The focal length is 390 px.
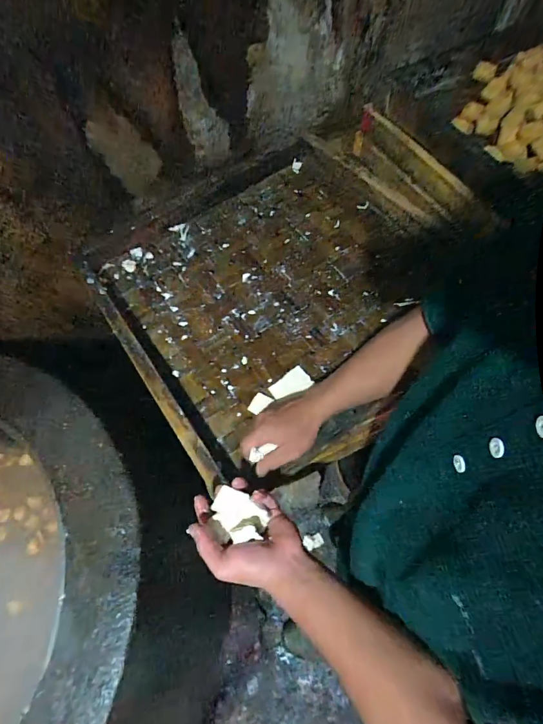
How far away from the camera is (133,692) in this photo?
101.7cm

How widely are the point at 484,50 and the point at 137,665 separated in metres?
1.704

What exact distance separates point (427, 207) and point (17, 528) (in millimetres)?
1165

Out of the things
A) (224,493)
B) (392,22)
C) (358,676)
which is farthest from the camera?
(392,22)

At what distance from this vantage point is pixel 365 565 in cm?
42.2

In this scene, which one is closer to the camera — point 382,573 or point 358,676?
point 358,676

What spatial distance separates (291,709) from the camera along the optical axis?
1038 mm

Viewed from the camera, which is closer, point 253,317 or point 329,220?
point 253,317

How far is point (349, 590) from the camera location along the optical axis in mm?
398

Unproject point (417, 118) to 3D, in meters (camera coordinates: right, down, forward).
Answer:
(0.321, -0.535, 0.859)

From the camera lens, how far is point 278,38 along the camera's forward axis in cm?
95.8

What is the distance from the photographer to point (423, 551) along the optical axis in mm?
411

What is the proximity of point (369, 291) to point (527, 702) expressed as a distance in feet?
1.942

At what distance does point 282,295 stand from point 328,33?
0.824 metres

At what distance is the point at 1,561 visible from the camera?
37.34 inches

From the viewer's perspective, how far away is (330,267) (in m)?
0.780

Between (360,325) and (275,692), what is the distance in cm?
102.6

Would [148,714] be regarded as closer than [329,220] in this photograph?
No

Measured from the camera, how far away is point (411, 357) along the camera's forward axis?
0.501 metres

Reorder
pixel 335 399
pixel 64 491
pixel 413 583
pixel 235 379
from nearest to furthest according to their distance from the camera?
pixel 413 583
pixel 335 399
pixel 235 379
pixel 64 491

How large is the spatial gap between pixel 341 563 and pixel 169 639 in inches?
36.98

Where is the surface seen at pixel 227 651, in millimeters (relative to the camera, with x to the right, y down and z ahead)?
(-123, 814, 1101)

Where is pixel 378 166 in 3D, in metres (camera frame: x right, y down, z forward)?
(0.227, -0.414, 0.828)
